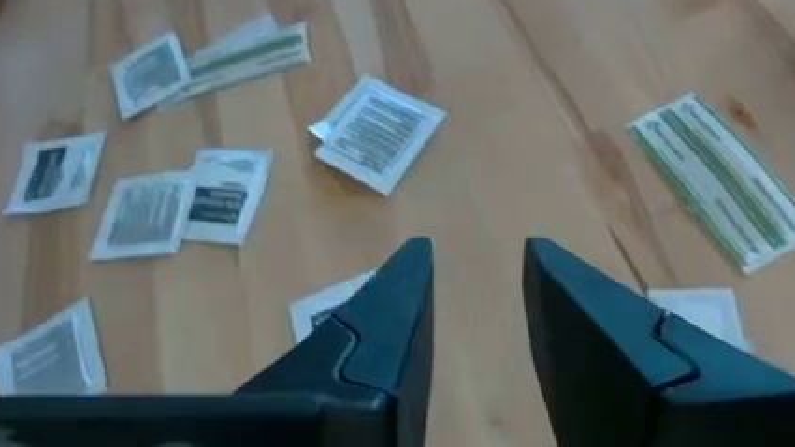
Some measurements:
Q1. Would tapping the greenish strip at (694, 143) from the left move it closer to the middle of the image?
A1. no

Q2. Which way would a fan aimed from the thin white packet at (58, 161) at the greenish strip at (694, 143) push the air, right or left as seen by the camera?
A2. right

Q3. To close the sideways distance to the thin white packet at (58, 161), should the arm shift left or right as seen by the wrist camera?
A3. left

